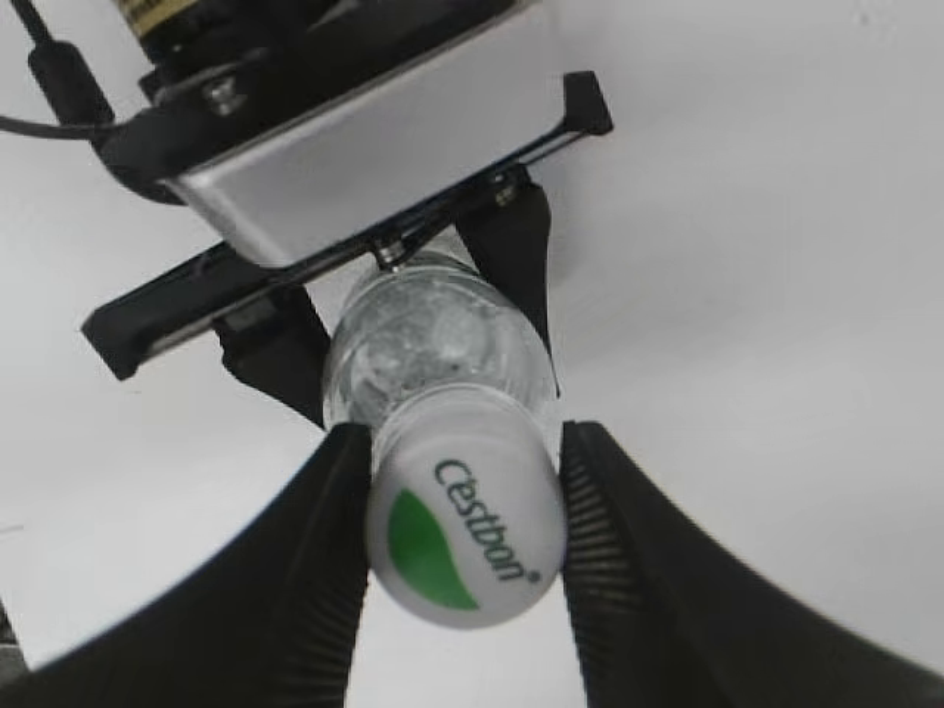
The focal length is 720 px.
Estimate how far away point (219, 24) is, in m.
0.172
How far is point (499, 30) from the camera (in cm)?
12.4
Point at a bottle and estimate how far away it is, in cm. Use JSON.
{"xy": [437, 365], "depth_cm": 16.8}
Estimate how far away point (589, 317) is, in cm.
29.0
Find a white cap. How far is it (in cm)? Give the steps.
Location: (466, 522)
Opposite edges: (369, 506), (562, 506)
Size in the image = 562 - 369 = 193 px
Real size ≈ 2.9 cm
Distance from the camera = focal length · real size / size in the image = 720 · 2.9 / 193 = 10.8 cm
